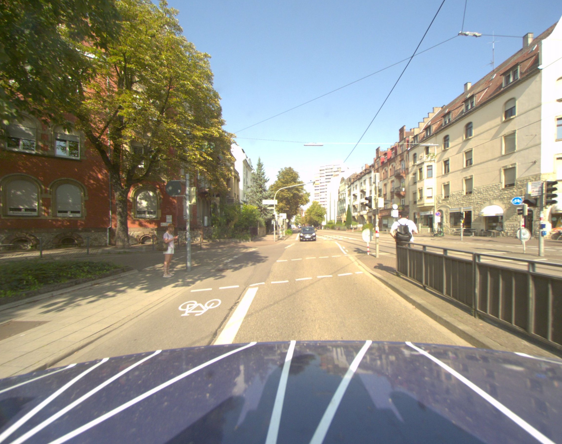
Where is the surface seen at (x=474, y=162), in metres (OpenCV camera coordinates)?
(23.25, -7.14, 25.73)

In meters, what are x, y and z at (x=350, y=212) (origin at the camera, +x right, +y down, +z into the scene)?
(19.74, -2.56, 61.74)

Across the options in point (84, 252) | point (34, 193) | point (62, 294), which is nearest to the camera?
point (62, 294)

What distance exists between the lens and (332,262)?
9.95 m

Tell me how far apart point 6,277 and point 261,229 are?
2663 cm

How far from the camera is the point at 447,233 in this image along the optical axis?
3001 cm

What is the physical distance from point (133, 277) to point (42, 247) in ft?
42.0

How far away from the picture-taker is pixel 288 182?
40514mm

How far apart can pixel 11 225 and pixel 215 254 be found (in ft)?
41.3

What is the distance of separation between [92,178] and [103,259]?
27.3ft

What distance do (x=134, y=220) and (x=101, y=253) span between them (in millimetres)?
4738

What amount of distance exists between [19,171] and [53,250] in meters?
5.21

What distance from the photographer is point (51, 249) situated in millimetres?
15631

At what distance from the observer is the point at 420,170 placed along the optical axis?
3502 centimetres

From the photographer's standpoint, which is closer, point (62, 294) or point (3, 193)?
point (62, 294)

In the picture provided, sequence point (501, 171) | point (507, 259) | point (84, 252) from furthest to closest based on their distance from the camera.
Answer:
point (501, 171)
point (84, 252)
point (507, 259)

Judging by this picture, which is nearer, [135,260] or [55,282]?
[55,282]

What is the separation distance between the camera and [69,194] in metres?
16.5

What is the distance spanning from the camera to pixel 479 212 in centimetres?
2487

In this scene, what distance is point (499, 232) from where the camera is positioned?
22210 mm

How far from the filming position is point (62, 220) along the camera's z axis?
1601 cm

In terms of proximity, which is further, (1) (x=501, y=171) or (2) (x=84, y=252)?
(1) (x=501, y=171)

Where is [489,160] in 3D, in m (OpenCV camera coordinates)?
(23.17, -6.76, 23.77)
